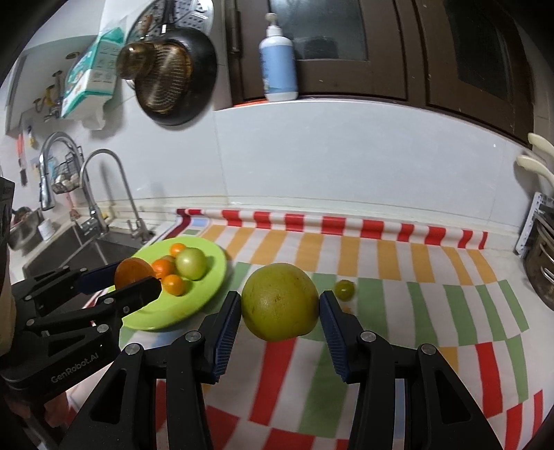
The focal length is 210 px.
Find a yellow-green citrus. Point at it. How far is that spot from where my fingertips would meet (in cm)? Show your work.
Where the fingertips would meet: pixel (281, 297), depth ≈ 12.9 cm
Yellow-green citrus: pixel (279, 306), depth ≈ 10.5 cm
Ahead = object depth - fingertip depth = 10.5 - 12.9 = -2.4 cm
Right of the fingertips ≈ -0.1 cm
Down from the fingertips ≈ -0.1 cm
Straight-line distance = √(ahead² + right² + down²) = √((-2.4)² + (-0.1)² + (-0.1)²) = 2.4 cm
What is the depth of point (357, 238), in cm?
38.5
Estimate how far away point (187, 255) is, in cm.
29.8
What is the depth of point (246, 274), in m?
0.33
